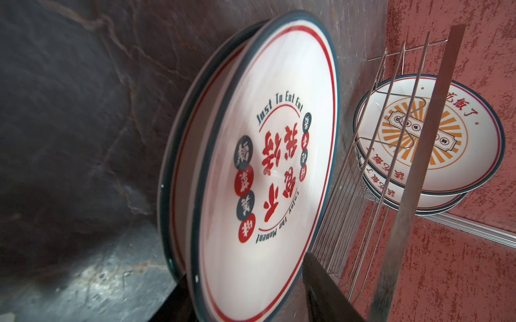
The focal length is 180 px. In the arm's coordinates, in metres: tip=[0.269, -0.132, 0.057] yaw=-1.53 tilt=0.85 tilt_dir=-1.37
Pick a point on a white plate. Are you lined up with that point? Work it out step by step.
White plate: at (470, 140)
Going straight down, the gripper lands at: (228, 244)
Offset right in the image: about 0.331 m
Offset up in the image: about 0.020 m
Image right, in the arm's axes = (cos(yaw), sin(yaw)) = (cos(-1.53), sin(-1.53)) = (0.041, -0.999)
Image up, in the arm's axes = (-sin(yaw), cos(yaw)) = (0.999, 0.041)
Move = offset right * image right + offset up * image up = 0.331 * (0.041, -0.999) + 0.020 * (0.999, 0.041) = (0.034, -0.330) m
Goal = tip + move = (0.269, -0.132) + (0.034, -0.330) = (0.303, -0.462) m
Length of the move = sqrt(0.034^2 + (-0.330)^2) = 0.332 m
Lined up (within 0.02 m)? 0.332 >= 0.02, so no
